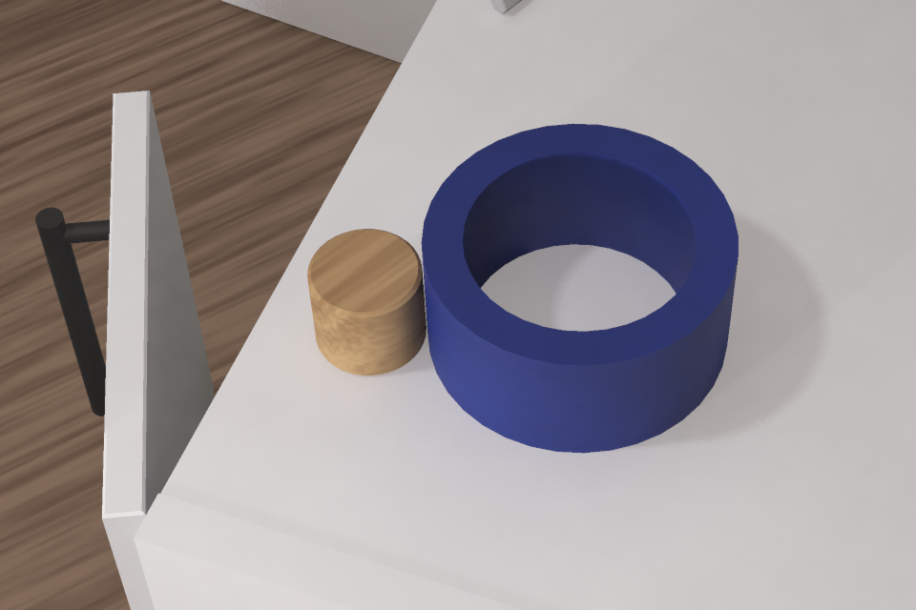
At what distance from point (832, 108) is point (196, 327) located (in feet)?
0.95

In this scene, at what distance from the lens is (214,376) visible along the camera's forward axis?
92.7 cm

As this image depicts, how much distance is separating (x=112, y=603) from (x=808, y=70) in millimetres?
366

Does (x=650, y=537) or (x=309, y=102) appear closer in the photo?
(x=650, y=537)

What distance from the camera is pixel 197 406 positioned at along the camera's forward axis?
83.8 centimetres

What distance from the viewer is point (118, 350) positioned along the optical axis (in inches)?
27.06

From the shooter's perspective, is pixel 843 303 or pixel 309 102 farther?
pixel 309 102

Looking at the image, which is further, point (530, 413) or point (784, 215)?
point (784, 215)

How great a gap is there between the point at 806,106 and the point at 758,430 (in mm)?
150

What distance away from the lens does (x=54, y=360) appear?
3.068 ft

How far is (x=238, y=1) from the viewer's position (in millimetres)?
1073

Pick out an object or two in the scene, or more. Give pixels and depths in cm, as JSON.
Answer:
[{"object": "cylinder", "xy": [367, 301], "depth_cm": 65.3}]

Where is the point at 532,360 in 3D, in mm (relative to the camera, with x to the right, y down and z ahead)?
(23, 17, 620)

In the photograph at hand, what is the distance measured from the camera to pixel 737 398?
66.7cm

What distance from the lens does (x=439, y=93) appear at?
75.9cm

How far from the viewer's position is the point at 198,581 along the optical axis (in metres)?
0.65

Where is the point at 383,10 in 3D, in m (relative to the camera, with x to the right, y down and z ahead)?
(-0.038, -0.151, 1.022)

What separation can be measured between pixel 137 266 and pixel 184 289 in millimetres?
119
